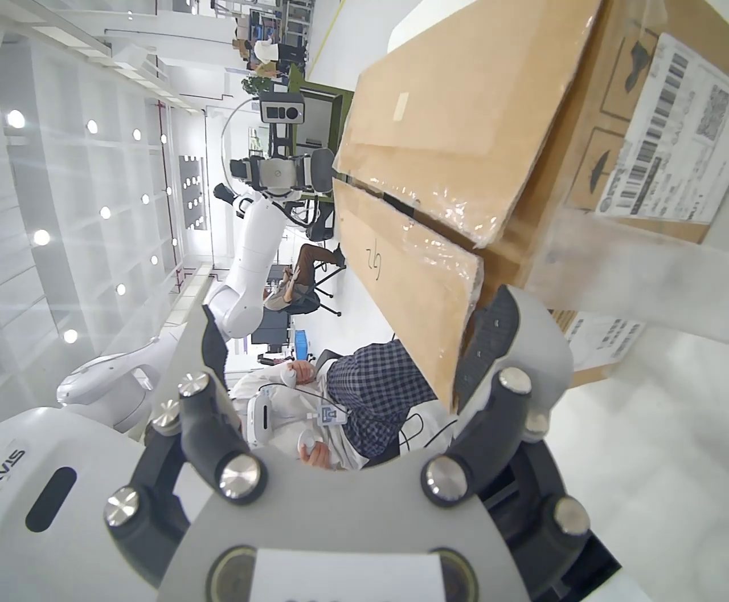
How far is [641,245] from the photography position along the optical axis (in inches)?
5.42

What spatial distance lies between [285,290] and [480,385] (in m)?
2.99

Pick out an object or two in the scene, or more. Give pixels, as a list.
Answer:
- printed label (666,142)

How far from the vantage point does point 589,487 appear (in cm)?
23.3

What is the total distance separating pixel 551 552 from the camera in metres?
0.05

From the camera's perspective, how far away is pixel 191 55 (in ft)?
14.40

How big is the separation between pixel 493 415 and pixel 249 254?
0.57 m

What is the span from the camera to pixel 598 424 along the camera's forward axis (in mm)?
228

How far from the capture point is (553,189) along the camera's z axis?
0.350ft

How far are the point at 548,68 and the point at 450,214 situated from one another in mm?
72

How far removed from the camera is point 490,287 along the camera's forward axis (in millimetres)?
142

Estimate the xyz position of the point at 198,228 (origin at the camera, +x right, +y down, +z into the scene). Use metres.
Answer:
(-3.579, -1.358, 6.066)

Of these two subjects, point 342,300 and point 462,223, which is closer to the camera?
point 462,223

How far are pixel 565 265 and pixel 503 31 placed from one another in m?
0.12

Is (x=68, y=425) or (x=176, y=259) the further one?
(x=176, y=259)

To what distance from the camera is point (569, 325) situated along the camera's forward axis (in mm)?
157

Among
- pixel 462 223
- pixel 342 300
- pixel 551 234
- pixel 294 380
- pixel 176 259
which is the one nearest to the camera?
pixel 551 234

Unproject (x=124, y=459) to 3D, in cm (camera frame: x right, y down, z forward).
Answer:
(-29.3, 21.6, 32.0)
